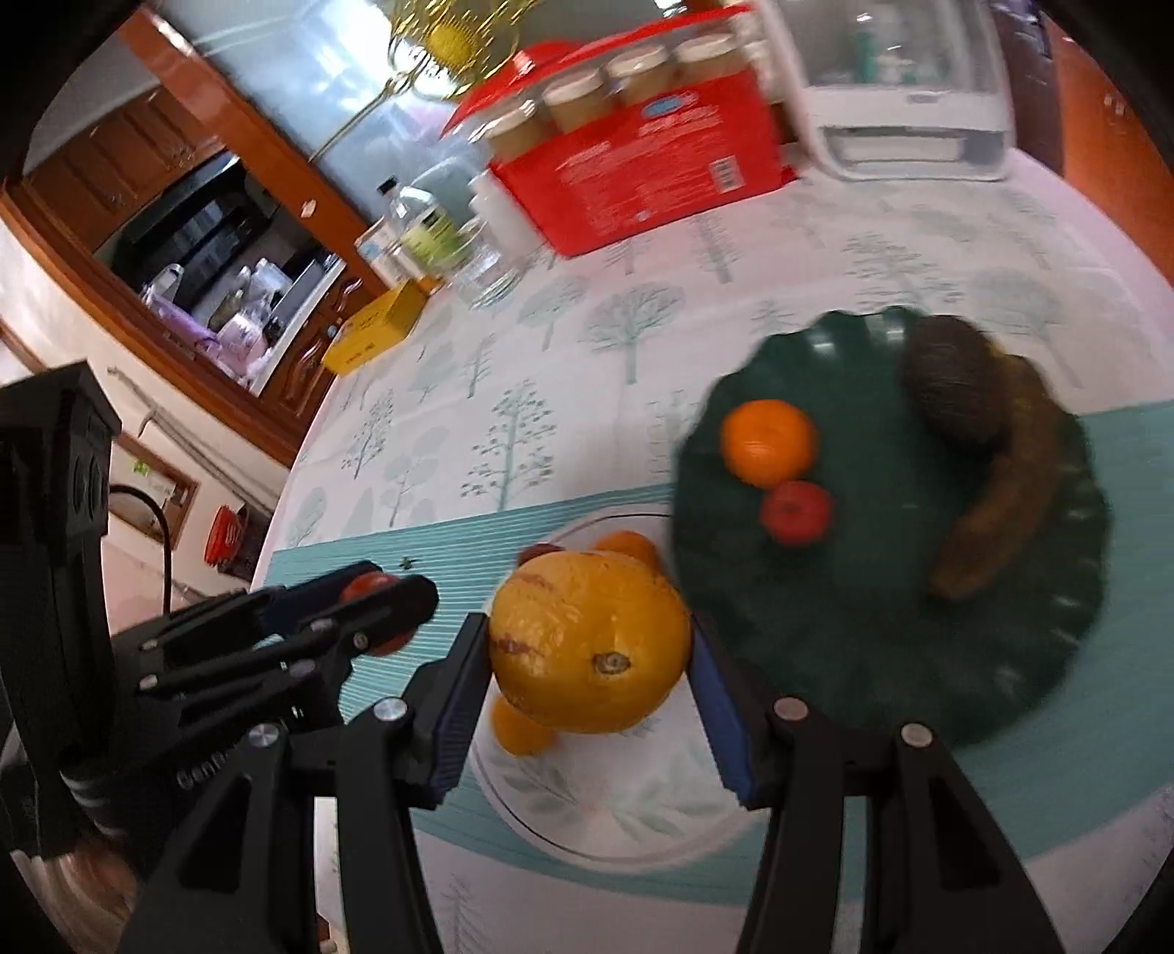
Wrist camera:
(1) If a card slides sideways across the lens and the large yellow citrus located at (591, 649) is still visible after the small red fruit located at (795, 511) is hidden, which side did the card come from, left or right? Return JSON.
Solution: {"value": "right"}
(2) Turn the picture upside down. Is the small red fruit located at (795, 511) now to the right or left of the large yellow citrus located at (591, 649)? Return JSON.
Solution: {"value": "left"}
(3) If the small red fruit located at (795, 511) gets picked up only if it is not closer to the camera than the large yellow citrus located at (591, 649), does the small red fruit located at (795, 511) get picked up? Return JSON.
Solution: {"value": "yes"}
